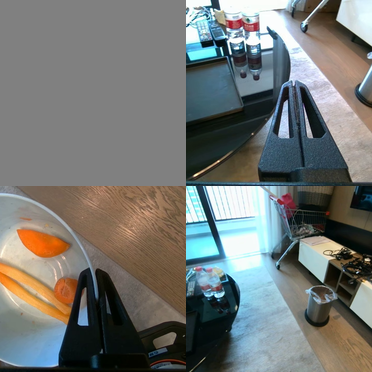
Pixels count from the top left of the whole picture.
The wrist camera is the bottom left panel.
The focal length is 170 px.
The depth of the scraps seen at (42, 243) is 14 cm.
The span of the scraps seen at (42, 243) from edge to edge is 2 cm.
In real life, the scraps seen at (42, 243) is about 4 cm long.
